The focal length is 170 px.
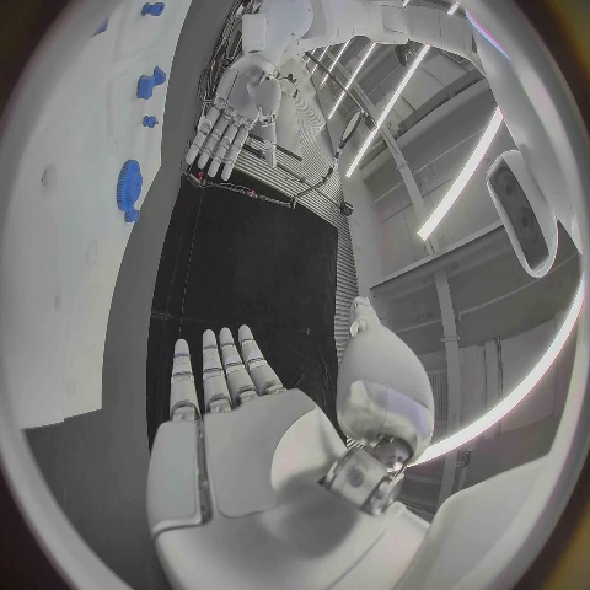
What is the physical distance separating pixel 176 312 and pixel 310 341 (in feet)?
3.192

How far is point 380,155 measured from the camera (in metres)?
2.474

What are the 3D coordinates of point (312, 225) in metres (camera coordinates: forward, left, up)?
(1.515, -0.220, 0.524)

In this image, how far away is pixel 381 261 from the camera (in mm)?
2565

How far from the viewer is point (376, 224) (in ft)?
9.066

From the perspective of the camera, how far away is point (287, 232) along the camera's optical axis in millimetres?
1329

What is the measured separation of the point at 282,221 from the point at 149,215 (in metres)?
1.101

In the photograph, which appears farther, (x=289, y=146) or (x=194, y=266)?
(x=194, y=266)

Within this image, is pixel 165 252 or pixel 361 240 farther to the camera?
pixel 361 240

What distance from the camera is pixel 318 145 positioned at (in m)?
2.185

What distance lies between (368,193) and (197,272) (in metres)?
3.266

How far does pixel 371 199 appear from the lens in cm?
280.9

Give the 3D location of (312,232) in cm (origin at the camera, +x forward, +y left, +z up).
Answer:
(149.7, -21.6, 45.9)

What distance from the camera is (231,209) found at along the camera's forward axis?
42.72 inches

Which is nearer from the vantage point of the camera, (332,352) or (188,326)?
(188,326)

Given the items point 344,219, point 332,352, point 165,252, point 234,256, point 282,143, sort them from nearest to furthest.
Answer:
point 282,143
point 165,252
point 234,256
point 332,352
point 344,219

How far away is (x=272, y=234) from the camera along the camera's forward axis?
124.6 centimetres

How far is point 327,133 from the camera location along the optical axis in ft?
8.064

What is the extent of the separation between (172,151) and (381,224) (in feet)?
10.267

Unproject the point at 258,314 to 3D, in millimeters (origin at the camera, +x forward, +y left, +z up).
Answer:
(1107, 208, -105)

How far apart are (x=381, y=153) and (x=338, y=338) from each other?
295.9cm

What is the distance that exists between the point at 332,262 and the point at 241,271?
0.922m

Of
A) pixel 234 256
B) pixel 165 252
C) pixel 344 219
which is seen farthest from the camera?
pixel 344 219
